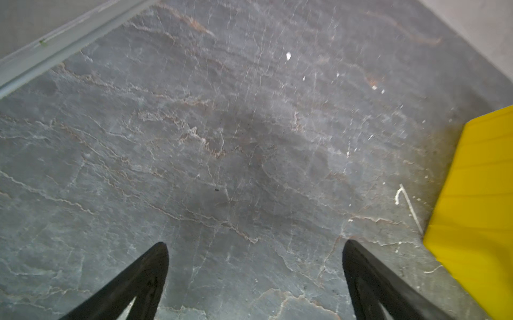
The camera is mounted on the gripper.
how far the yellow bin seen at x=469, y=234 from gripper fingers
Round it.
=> ~9 inches.
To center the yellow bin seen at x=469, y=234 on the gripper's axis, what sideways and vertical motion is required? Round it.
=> Right by 8 inches; down by 2 inches.
